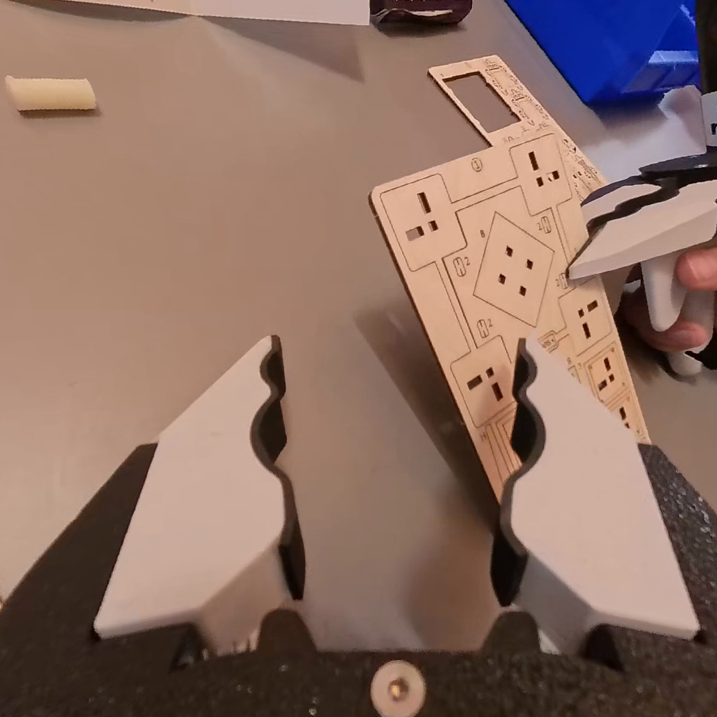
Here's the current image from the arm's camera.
Seen from the camera, the grey table at column 158, row 228 lies at a depth of 7.1 inches.
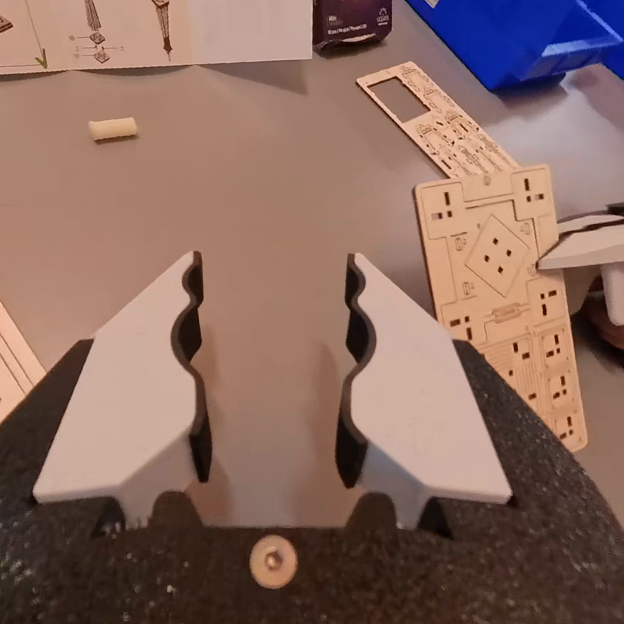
Seen from the camera, the small white cylinder at column 113, row 130 lies at a depth of 8.4 inches.
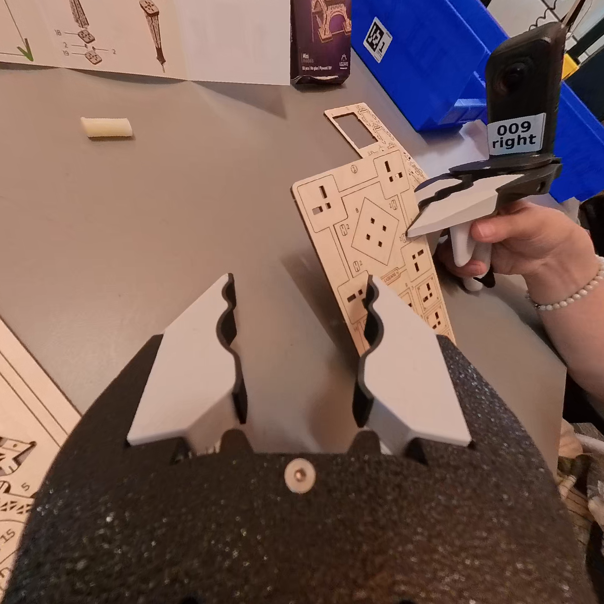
Seen from the camera, the white cylinder at column 106, row 127 lies at a depth of 6.3 inches.
